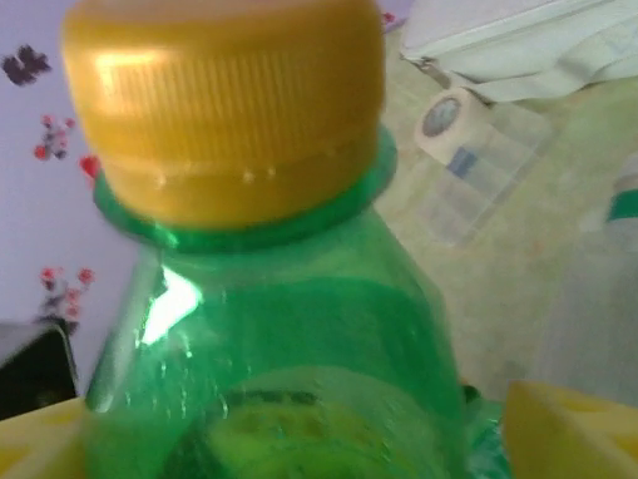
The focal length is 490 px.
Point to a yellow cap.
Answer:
[224, 93]

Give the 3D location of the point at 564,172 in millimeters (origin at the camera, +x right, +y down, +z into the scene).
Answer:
(184, -50, 365)

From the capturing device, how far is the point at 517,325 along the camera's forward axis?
34.4 cm

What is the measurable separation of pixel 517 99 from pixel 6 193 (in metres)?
0.610

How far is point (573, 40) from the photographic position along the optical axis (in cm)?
32.6

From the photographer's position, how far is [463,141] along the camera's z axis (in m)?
0.434

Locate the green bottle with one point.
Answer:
[270, 356]

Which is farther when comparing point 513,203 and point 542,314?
point 513,203

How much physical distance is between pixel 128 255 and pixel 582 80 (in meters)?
0.596

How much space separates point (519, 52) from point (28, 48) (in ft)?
1.979

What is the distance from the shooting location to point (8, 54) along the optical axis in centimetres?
60.8

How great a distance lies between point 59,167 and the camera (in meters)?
0.646

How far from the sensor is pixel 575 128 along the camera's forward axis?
373 mm

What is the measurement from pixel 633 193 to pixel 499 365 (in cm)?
14.2

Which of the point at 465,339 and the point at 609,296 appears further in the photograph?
the point at 465,339

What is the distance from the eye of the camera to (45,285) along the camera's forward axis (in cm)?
64.5

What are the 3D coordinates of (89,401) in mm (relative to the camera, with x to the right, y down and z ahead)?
(-38, 27, 80)

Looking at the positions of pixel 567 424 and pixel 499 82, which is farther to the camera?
pixel 499 82

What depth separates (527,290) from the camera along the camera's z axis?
0.349m
